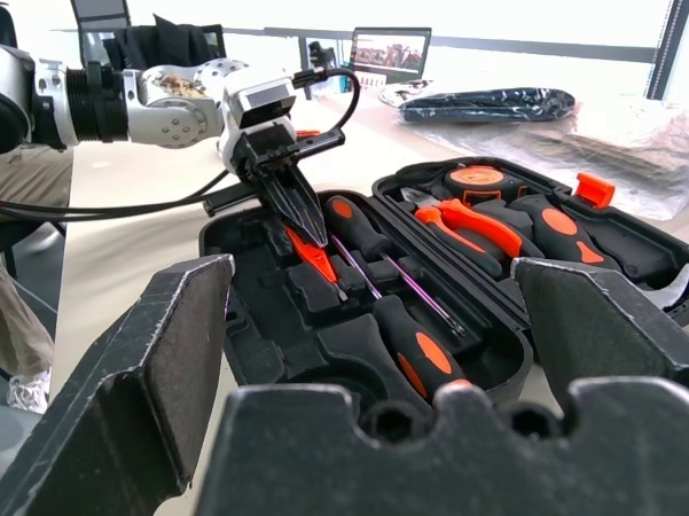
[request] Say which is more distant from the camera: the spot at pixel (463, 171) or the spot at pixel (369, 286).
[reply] The spot at pixel (463, 171)
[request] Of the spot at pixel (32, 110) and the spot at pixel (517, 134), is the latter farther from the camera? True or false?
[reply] True
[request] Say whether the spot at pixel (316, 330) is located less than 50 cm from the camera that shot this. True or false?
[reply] True
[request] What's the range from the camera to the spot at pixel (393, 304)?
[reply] Roughly 26.3 cm
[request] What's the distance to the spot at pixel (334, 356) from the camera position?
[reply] Roughly 23.3 cm
